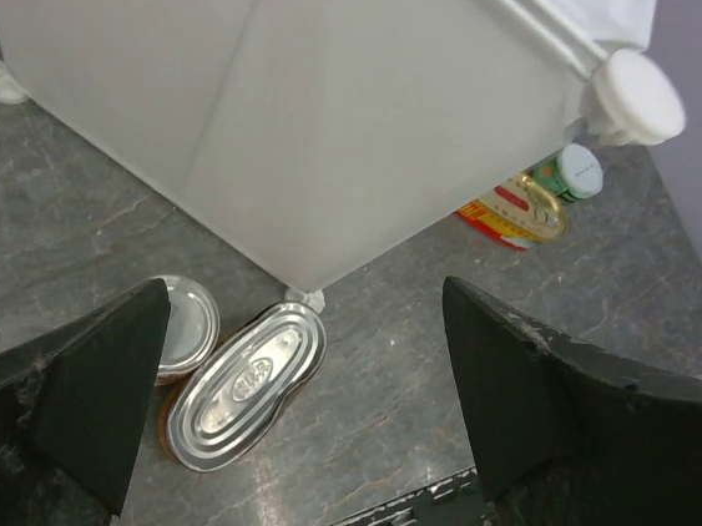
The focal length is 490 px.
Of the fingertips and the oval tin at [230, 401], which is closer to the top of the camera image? the fingertips
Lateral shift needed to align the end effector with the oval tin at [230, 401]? left: 5.4 cm
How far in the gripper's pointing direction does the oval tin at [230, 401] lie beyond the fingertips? 4.1 cm
